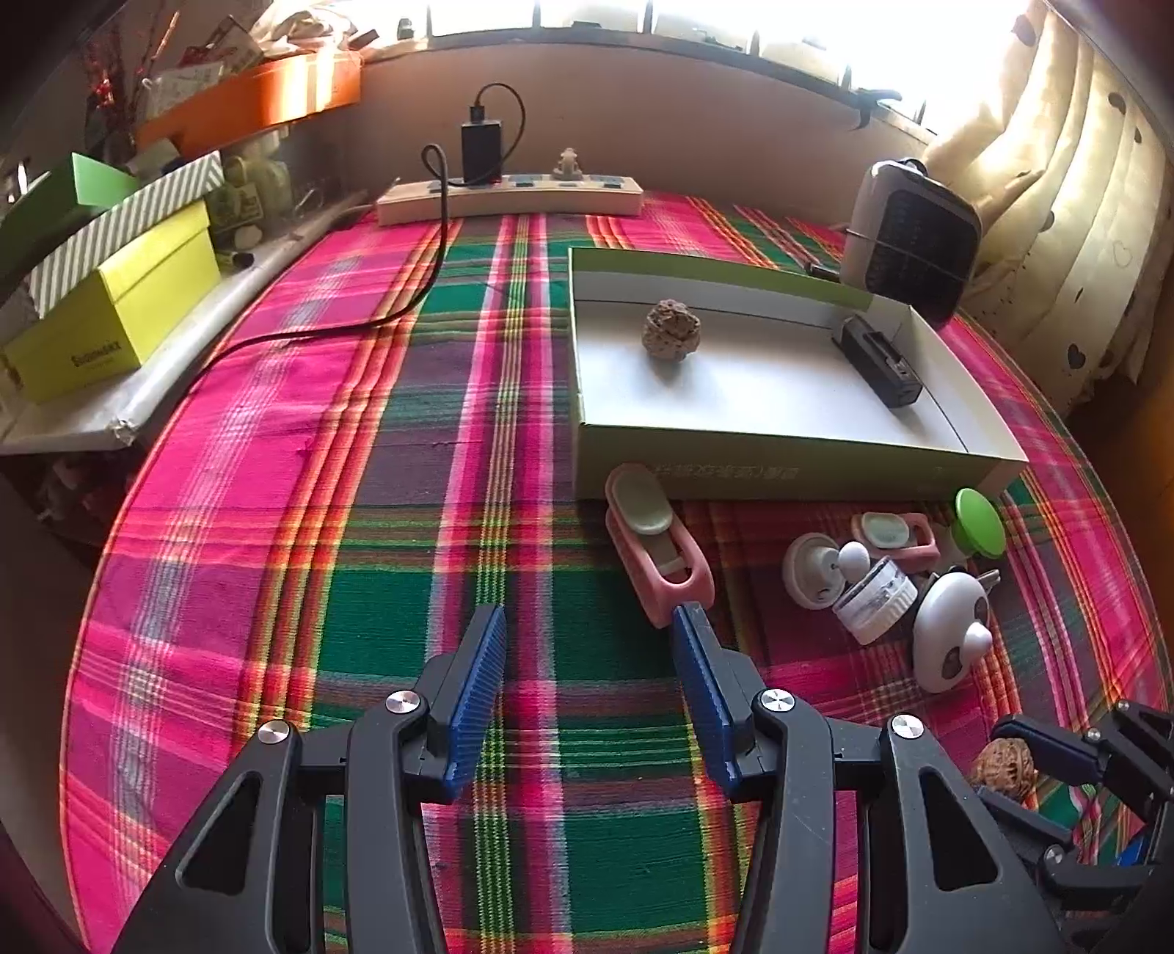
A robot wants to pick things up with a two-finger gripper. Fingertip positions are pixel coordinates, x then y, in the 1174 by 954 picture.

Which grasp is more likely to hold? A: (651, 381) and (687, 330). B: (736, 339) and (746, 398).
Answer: A

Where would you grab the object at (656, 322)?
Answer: [[608, 339], [726, 372]]

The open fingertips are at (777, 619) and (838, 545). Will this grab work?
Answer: Yes

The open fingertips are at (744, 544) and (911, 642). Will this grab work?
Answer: Yes

